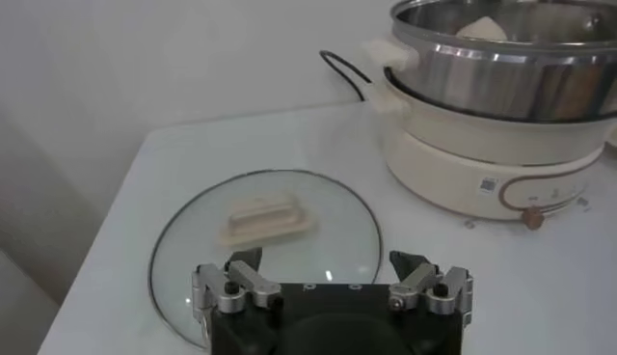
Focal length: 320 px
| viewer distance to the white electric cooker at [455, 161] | 37.5 cm |
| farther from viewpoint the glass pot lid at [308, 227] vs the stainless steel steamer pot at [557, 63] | The glass pot lid |
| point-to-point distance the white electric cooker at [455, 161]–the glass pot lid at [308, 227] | 19.0 cm |
